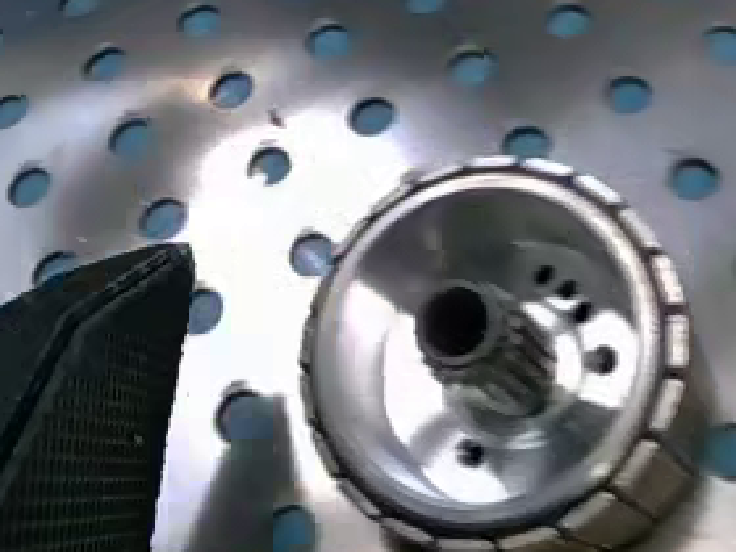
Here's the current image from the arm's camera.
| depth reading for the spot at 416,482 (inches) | 3.6 |
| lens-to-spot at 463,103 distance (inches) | 5.1 |
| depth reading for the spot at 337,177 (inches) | 5.1 |
